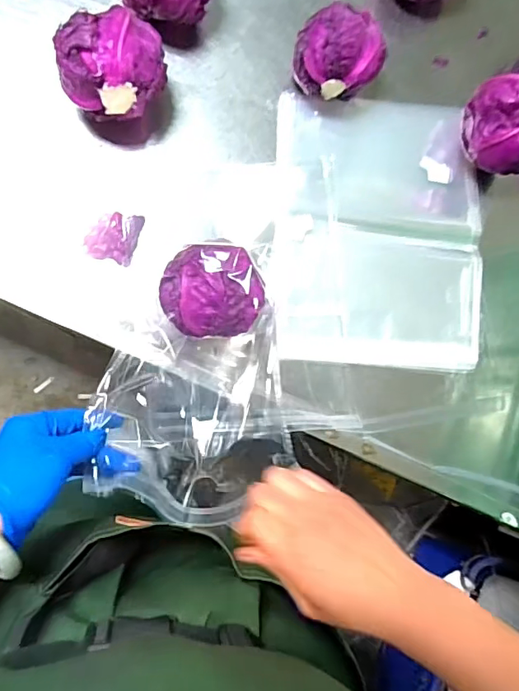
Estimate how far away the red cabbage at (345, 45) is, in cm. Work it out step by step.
Edge pixels: (339, 1), (339, 99)
Actual size ~ 11.7 cm
Size in pixels = 99 - 1 = 98 px
Focal length ~ 520 px
Depth = focal length * actual size / size in pixels = 520 * 11.7 / 98 = 62.1 cm
